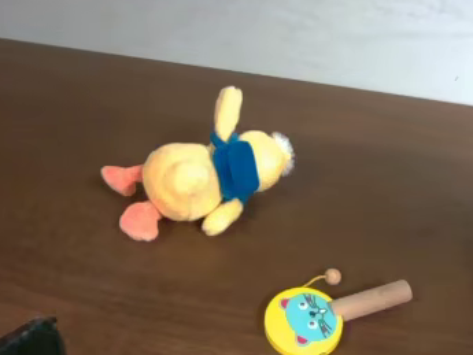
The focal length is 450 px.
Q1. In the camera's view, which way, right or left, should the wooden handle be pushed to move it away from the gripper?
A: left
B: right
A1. B

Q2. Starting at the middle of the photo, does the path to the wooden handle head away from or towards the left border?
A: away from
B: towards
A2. A

